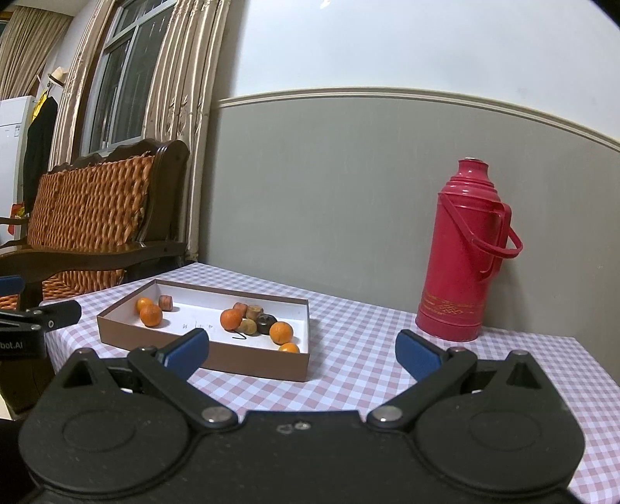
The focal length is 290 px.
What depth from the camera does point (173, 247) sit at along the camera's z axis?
2.750 feet

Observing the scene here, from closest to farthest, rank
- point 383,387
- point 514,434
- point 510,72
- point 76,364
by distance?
point 514,434 < point 76,364 < point 383,387 < point 510,72

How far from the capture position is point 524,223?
54.5 cm

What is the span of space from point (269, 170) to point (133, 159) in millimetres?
498

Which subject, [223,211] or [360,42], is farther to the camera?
[223,211]

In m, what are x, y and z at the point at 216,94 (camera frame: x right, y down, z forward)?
(-0.313, -0.610, 0.883)

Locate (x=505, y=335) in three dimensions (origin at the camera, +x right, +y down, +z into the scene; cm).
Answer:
(47.5, 16.9, 54.1)

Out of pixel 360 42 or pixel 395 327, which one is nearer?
pixel 395 327

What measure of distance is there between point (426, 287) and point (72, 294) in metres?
1.171

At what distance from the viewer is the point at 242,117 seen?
2.707ft

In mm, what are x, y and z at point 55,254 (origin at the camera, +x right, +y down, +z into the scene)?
(-548, -19, 464)

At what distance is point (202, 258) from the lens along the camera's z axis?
0.964 meters

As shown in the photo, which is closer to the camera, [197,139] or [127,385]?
[127,385]

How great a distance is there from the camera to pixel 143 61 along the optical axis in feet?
4.216

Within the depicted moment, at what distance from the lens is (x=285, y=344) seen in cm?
41.6

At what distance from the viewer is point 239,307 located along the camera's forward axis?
536mm

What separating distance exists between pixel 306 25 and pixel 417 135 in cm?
54.4

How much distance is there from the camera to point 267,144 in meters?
0.803

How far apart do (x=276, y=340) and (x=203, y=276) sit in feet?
1.324

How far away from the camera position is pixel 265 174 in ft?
2.688

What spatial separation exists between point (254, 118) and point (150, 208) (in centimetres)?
42.6

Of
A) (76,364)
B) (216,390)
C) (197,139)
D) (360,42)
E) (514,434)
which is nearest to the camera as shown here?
(514,434)

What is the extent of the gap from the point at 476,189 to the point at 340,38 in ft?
2.031
